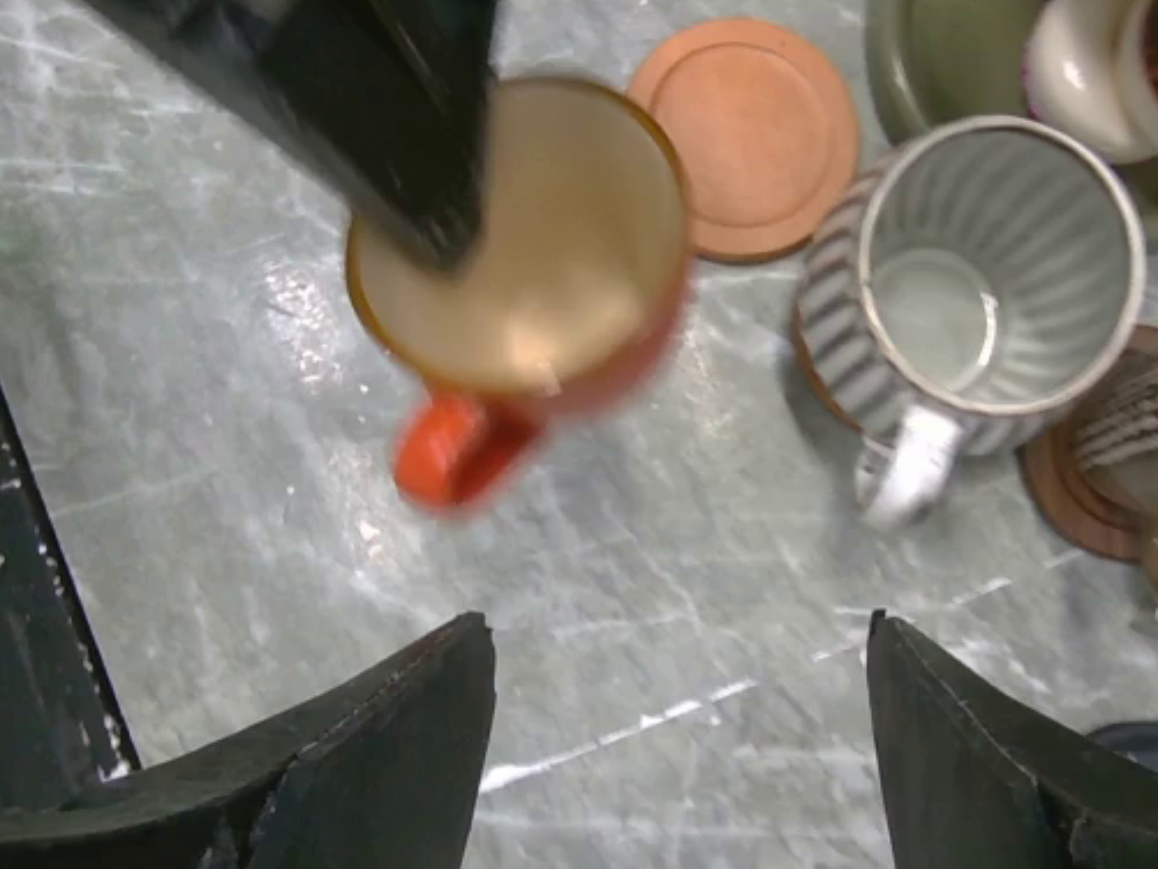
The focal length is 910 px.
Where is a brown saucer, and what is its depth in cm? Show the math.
Position in the image: (752, 102)
Endpoints: (707, 22), (803, 240)
Size in the image = sqrt((803 - 707)**2 + (240 - 22)**2) = 238 px
Real size ~ 8.9 cm
Depth = focal length * real size / size in the image = 910 * 8.9 / 238 = 34.0 cm
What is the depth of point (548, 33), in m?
0.336
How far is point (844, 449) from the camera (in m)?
0.339
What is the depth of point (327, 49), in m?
0.134
